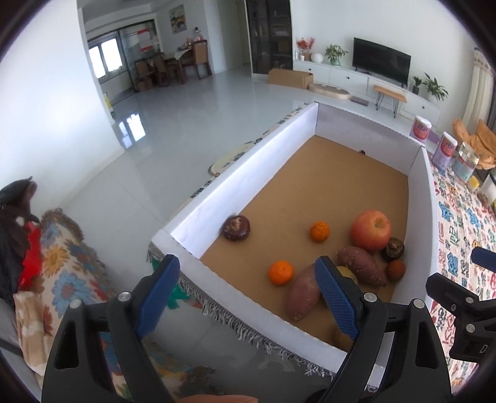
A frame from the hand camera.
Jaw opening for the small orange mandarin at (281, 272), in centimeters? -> approx. 3.4 centimeters
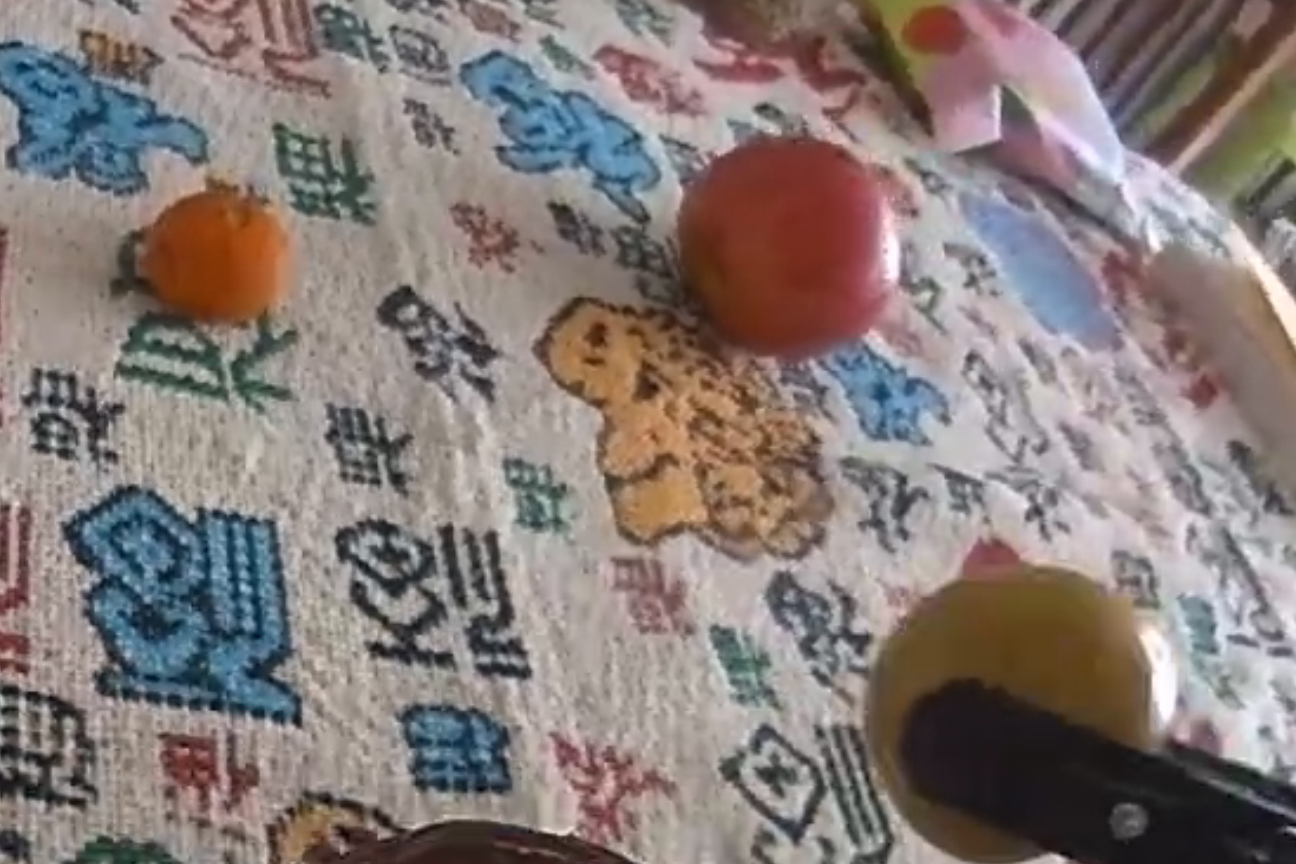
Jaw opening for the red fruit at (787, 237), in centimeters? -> approx. 6.4 centimeters
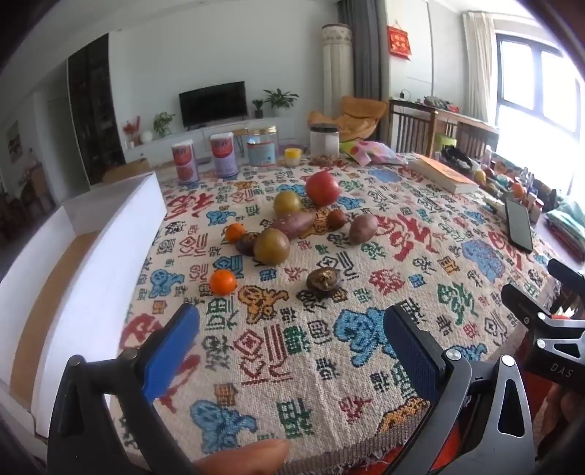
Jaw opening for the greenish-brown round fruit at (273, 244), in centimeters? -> approx. 4.6 centimeters
